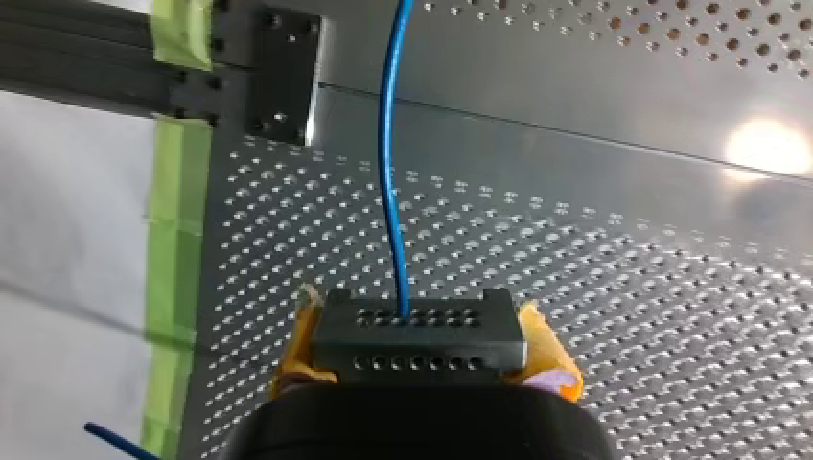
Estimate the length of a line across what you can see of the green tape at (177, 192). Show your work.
Actual size ≈ 5.0 cm
Edge pixels: (147, 286), (199, 290)
Size in pixels = √((199 − 147)² + (290 − 286)²) = 52 px
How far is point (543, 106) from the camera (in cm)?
42.7
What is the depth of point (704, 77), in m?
0.402
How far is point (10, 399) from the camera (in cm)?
61.8
